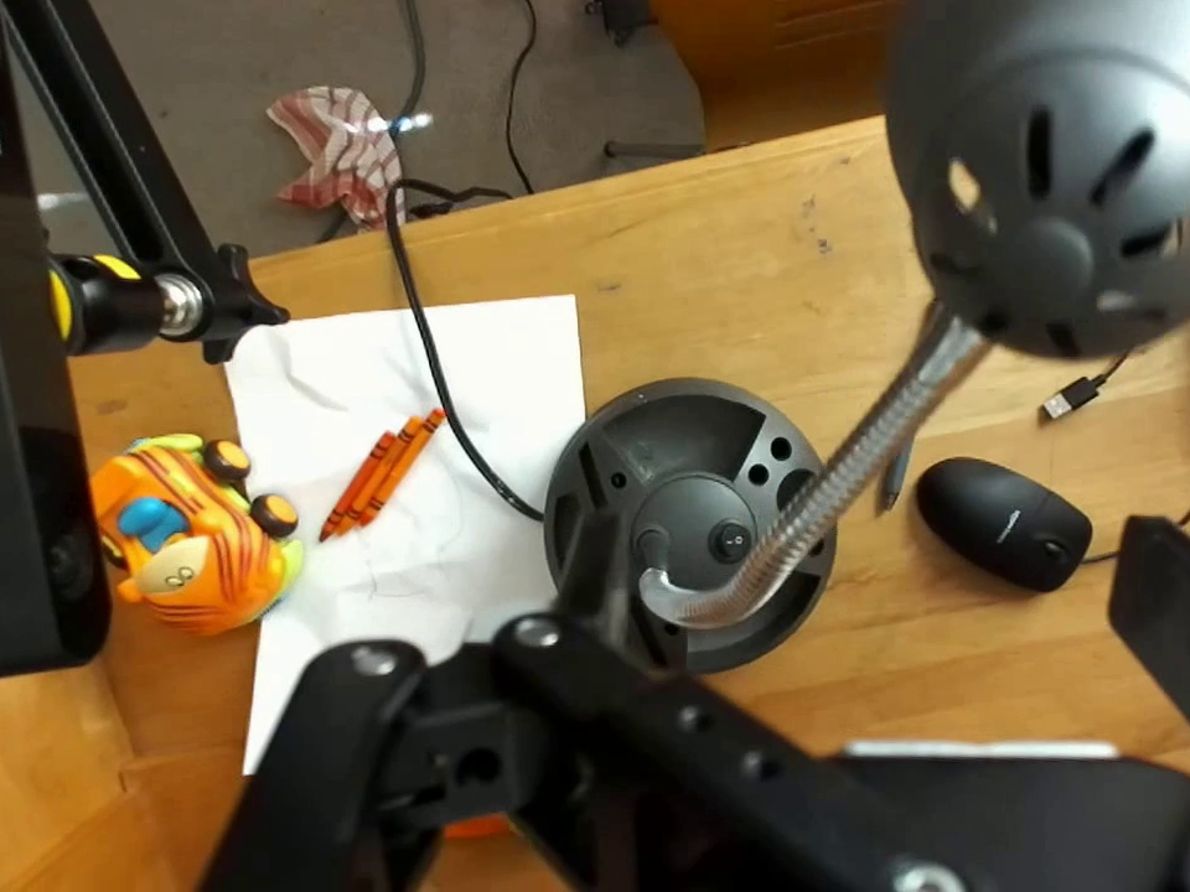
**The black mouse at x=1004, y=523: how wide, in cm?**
6.0 centimeters

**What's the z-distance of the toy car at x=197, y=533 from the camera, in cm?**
51.0 centimeters

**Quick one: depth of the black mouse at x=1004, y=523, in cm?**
52.7 centimeters

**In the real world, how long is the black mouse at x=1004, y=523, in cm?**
10.6 centimeters

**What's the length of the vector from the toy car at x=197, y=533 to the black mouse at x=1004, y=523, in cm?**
45.8 centimeters

